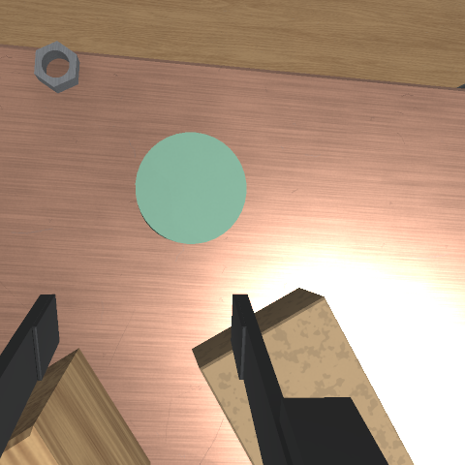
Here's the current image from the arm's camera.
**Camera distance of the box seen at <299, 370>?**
about 16.4 centimetres

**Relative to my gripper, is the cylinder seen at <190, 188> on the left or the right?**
right

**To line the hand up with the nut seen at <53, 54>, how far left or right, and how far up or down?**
left: 3.9 centimetres, up: 8.4 centimetres

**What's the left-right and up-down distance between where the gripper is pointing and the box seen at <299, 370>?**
right: 5.5 centimetres, down: 2.8 centimetres

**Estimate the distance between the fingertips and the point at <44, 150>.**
about 8.7 centimetres

